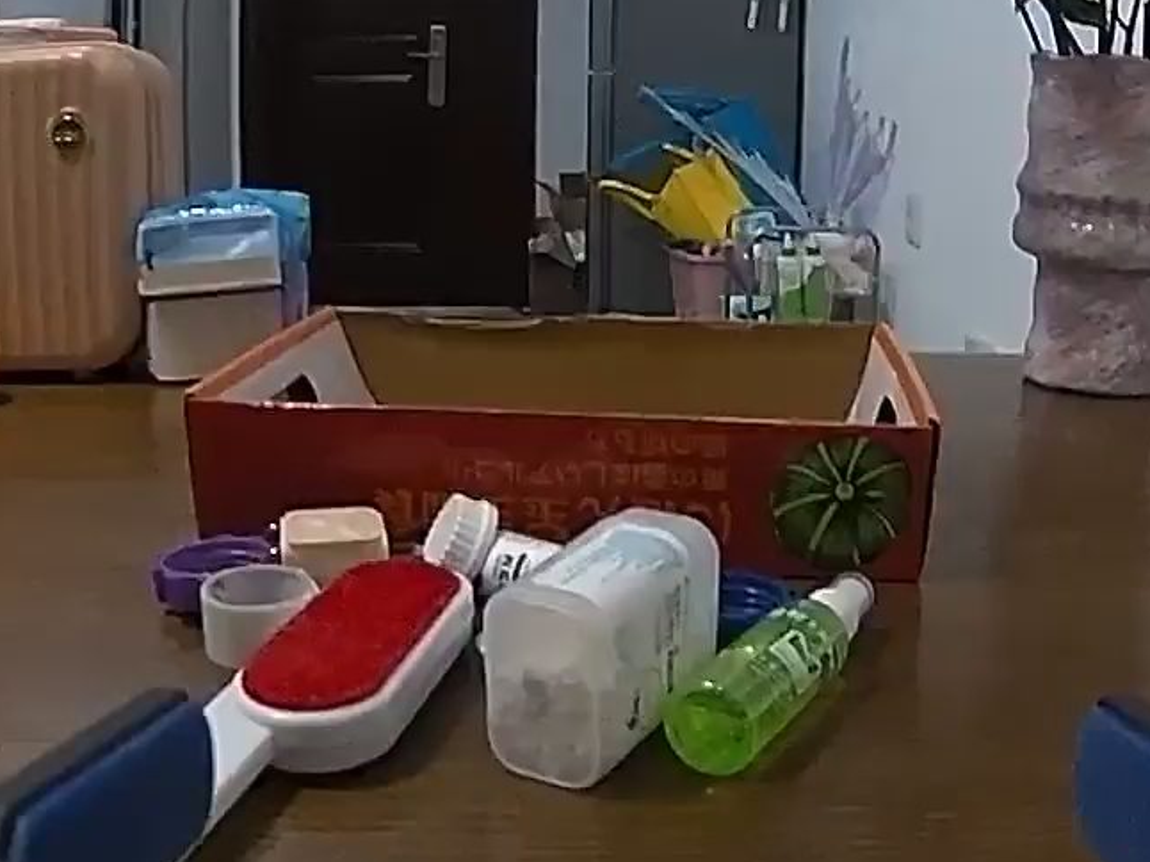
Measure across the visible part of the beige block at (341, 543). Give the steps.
Actual size ≈ 4.4 cm
Edge pixels: (278, 548), (388, 540)
Size in pixels = √((388 - 278)² + (548 - 540)²) = 110 px
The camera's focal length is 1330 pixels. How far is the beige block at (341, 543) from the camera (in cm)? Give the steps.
Distance from the camera = focal length · actual size / size in pixels = 1330 · 4.4 / 110 = 53.2 cm
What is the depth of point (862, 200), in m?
2.672
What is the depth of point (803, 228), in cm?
268.7
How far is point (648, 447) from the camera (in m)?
0.555
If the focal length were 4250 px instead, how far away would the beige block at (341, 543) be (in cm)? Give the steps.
Distance from the camera = focal length · actual size / size in pixels = 4250 · 4.4 / 110 = 170.0 cm
